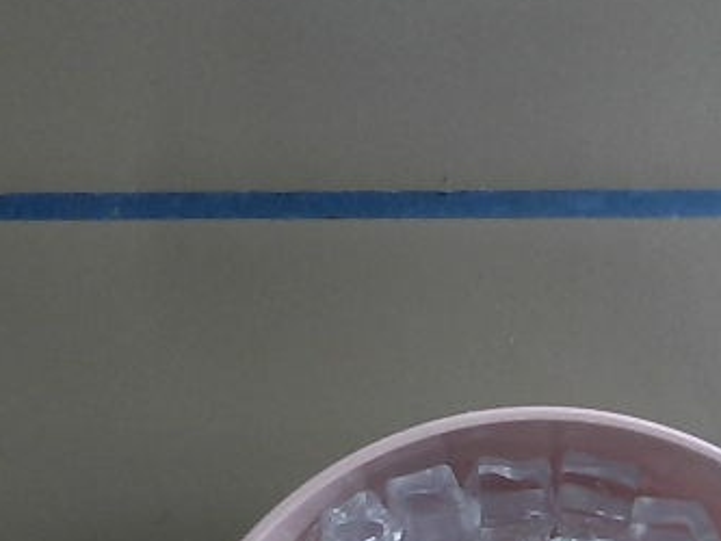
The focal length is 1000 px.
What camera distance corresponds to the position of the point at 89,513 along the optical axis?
1.164 ft

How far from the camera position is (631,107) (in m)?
0.356

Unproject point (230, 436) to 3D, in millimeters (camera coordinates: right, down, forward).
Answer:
(-46, 59, 354)

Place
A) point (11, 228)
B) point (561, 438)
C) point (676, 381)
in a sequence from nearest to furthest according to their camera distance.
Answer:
point (561, 438) → point (676, 381) → point (11, 228)

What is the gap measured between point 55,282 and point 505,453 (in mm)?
177

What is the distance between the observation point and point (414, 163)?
360 mm

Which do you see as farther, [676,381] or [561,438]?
[676,381]

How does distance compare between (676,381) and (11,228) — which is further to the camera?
(11,228)

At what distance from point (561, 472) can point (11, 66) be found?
0.244 m

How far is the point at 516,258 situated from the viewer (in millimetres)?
353

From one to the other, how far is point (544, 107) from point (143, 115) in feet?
0.472

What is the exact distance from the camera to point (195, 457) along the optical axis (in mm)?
354

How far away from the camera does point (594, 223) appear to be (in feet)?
1.156

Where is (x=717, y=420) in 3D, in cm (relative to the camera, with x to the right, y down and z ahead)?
(12.5, 5.3, 34.2)

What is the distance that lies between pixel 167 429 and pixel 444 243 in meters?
0.118

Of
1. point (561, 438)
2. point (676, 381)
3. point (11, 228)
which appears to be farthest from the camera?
point (11, 228)

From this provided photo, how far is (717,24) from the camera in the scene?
35.7 centimetres

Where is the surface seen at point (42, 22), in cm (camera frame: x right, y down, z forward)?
(-11.5, -9.0, 37.6)

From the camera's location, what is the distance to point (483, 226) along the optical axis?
0.356 metres

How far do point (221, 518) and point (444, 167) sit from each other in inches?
5.80

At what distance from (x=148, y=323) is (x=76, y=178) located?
0.193 feet

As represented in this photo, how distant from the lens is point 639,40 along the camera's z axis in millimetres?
358

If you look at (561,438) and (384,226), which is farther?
(384,226)
